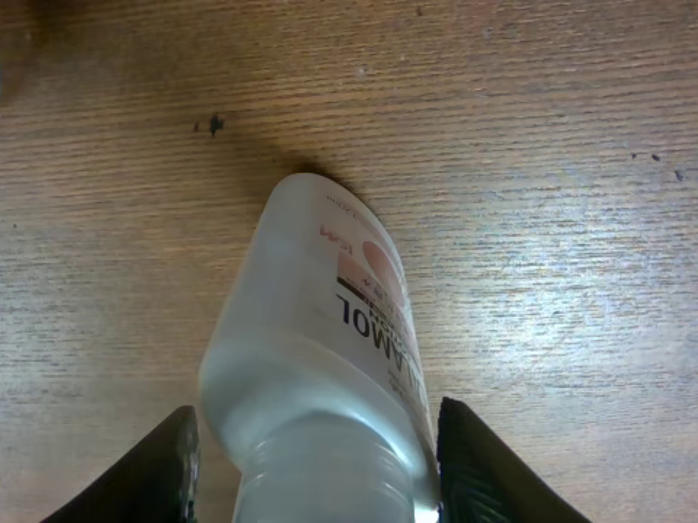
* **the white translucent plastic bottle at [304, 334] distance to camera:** 8.8 cm.
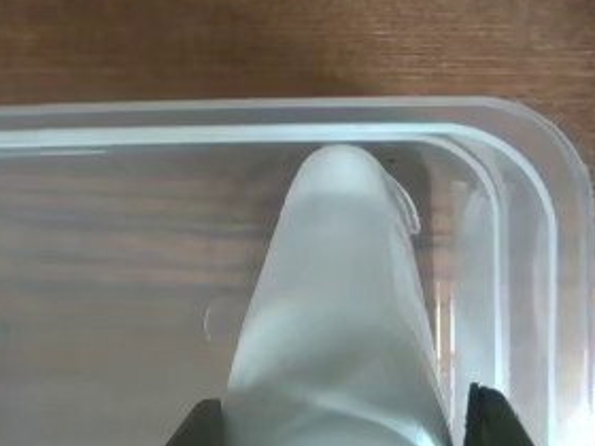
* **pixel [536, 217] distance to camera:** 21.2 cm.
